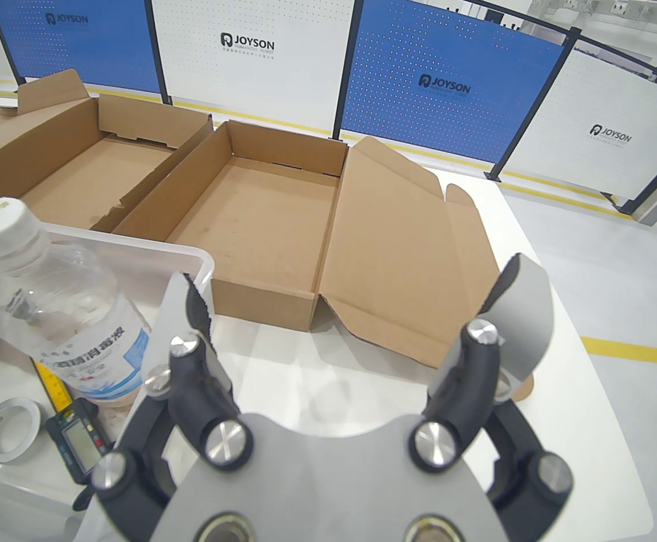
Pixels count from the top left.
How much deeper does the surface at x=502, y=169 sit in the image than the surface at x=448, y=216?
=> 180 cm
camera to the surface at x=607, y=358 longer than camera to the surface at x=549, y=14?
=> No
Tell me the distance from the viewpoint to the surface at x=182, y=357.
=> 8 cm
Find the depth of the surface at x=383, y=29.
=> 166 cm
